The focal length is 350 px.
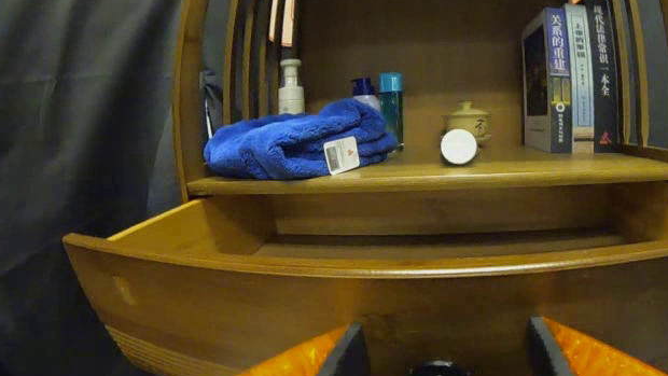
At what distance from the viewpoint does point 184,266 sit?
18.5cm

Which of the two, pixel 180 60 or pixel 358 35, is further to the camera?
pixel 358 35

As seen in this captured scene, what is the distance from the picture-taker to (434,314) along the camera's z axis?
0.475 ft

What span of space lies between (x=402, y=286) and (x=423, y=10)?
631mm

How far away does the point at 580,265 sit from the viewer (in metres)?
0.120

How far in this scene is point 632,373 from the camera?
0.064m

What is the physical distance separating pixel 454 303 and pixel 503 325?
0.029 meters

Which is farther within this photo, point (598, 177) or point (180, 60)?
point (180, 60)

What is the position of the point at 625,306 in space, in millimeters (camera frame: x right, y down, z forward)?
(136, 72, 116)

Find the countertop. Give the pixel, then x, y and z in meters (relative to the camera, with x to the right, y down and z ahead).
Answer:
(503, 170), at (0.165, -0.020, 0.312)

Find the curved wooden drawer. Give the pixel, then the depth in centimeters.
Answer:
(441,306), 14.3 centimeters

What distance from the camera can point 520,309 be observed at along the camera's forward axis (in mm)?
132

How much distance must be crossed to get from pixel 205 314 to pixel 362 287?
0.111 metres

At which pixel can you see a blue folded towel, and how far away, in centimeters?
(293,140), 34.0 centimeters

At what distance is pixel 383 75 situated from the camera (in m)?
0.560

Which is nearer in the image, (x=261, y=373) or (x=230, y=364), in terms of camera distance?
(x=261, y=373)

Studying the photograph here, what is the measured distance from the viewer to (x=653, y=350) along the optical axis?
0.115m

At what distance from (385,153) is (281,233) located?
0.243m

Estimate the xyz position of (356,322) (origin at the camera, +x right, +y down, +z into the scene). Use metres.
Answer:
(0.006, 0.074, 0.157)

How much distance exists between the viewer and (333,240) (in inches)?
20.60
